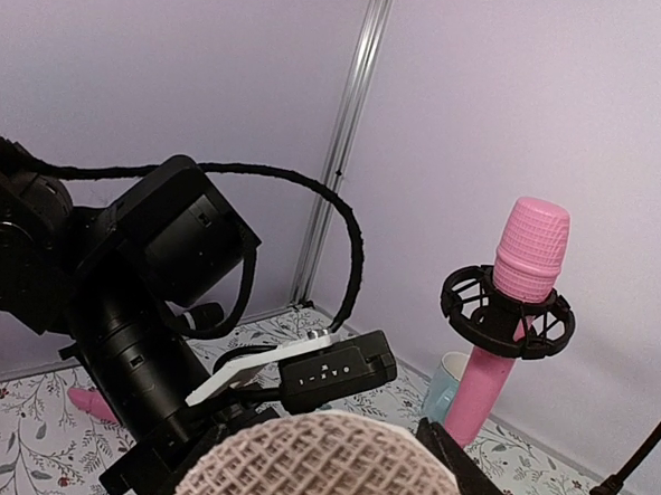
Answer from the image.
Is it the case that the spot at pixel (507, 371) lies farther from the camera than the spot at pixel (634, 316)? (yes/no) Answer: No.
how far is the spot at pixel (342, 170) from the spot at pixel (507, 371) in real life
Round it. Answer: 0.58 m.
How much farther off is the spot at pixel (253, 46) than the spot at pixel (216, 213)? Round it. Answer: 0.34 m.
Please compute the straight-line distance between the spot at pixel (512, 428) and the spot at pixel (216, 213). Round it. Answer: 0.62 m.
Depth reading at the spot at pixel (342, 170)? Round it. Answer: 0.76 m.
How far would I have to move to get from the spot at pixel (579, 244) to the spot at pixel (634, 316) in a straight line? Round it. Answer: 0.14 m.
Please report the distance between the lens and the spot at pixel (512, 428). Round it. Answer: 0.56 m.
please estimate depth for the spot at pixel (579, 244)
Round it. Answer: 0.49 m.
